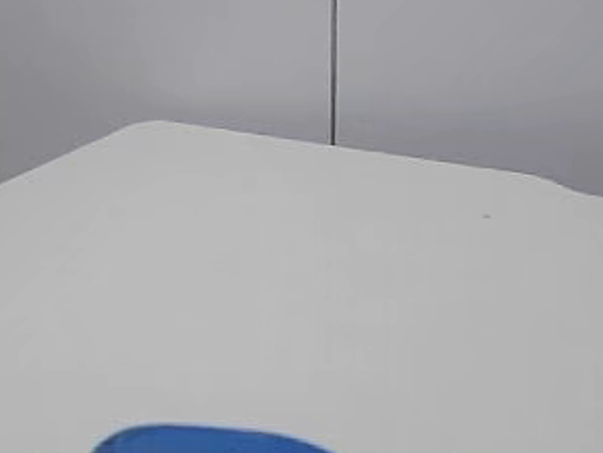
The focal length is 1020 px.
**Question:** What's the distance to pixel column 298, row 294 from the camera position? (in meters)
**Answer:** 0.667 m

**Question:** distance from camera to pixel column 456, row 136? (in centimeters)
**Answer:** 96.4 cm

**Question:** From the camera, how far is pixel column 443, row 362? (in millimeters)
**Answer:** 581 mm

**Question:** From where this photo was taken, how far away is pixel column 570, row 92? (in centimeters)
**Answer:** 90.1 cm

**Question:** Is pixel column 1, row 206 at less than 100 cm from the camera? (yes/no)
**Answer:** yes

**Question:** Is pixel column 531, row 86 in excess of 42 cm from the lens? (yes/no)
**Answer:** yes

